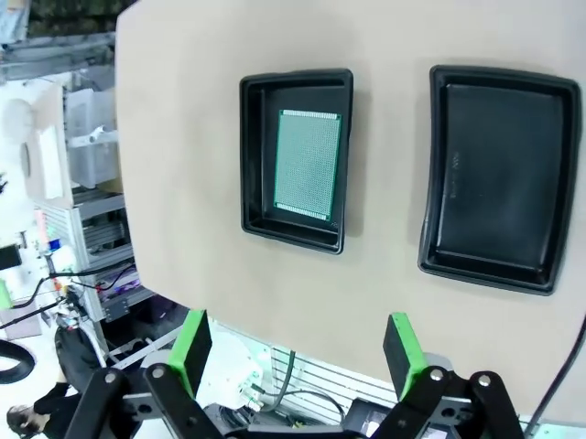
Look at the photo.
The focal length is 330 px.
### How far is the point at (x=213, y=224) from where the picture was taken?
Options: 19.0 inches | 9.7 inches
19.0 inches

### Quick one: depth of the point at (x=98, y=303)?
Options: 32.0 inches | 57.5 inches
57.5 inches

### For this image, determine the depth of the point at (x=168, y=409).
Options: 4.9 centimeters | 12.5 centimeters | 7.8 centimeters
7.8 centimeters

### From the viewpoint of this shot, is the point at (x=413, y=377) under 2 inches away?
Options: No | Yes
No

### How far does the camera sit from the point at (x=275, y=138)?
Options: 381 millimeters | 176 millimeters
381 millimeters

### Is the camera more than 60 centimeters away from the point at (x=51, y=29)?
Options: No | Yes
Yes

